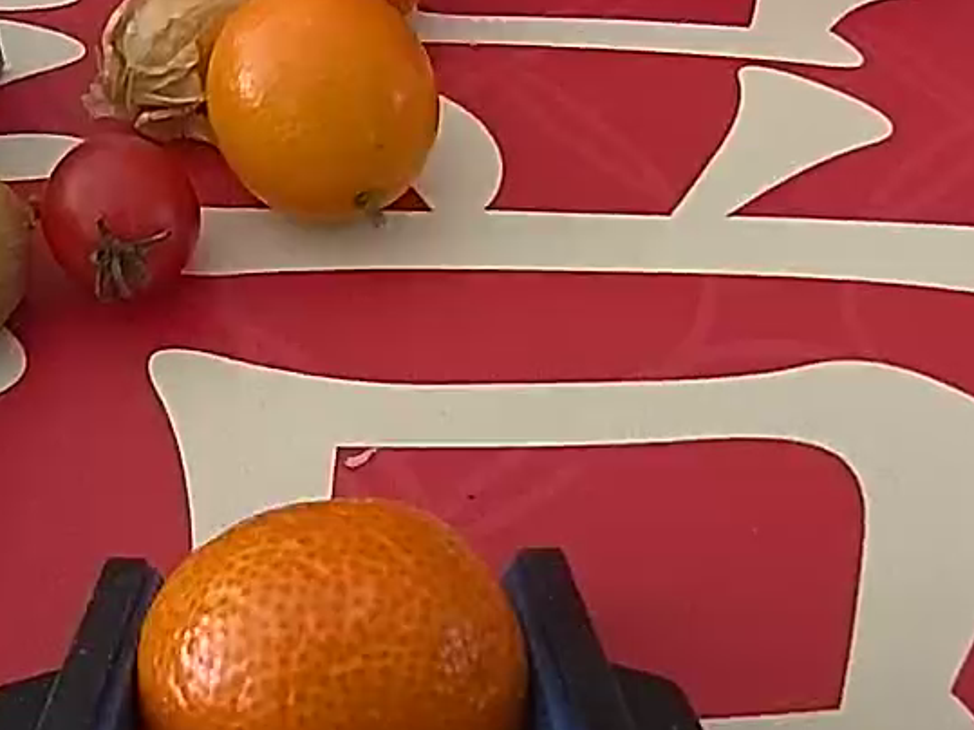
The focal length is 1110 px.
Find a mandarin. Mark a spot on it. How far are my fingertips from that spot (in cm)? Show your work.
Where the fingertips would meet: pixel (325, 603), depth ≈ 13.1 cm
Mandarin: pixel (331, 680), depth ≈ 9.0 cm
Forward = object depth − fingertip depth = 9.0 − 13.1 = -4.1 cm
Right of the fingertips ≈ 0.1 cm
Down from the fingertips ≈ -0.4 cm
Distance = √(forward² + right² + down²) = √((-4.1)² + 0.1² + (-0.4)²) = 4.1 cm
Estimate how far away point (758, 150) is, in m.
0.175
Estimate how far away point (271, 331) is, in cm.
15.7
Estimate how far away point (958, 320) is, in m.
0.150
